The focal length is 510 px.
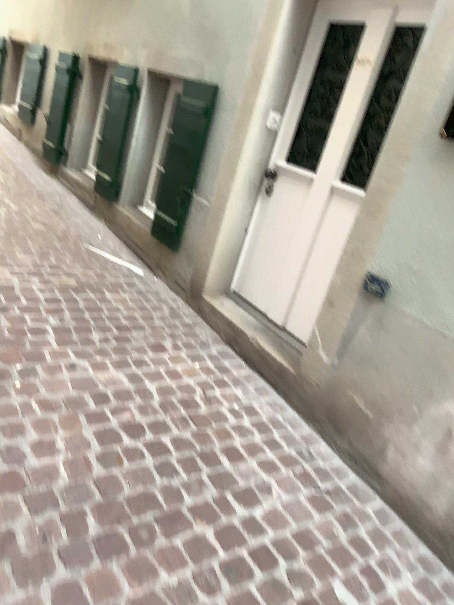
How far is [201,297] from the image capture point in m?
3.09

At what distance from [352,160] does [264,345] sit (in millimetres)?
1036

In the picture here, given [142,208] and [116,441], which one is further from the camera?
[142,208]

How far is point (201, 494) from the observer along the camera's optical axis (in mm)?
1739

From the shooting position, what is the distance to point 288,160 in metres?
2.84

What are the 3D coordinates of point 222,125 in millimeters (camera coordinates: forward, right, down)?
(2904, -23, -981)

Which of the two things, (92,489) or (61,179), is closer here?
(92,489)

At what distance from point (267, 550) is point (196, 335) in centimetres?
140

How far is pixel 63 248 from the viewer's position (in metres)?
3.38

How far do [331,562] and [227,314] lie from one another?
1508 millimetres

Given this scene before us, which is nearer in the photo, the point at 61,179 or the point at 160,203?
the point at 160,203

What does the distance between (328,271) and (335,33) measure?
1224mm

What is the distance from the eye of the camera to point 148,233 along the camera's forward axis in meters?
3.68

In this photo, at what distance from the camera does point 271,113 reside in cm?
283

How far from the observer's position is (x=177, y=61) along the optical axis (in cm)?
341

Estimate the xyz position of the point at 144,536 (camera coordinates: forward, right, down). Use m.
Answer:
(1.52, -0.25, 0.72)

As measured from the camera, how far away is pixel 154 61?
367 cm

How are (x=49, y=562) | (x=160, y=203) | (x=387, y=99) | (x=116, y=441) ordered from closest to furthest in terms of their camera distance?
(x=49, y=562) < (x=116, y=441) < (x=387, y=99) < (x=160, y=203)

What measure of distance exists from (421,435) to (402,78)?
1.45m

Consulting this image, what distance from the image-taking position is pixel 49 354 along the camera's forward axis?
7.27 ft

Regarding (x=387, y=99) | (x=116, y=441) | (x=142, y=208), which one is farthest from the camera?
(x=142, y=208)

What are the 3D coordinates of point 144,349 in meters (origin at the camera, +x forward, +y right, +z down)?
(2.52, -0.41, 0.27)

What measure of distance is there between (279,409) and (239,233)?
1.12 meters
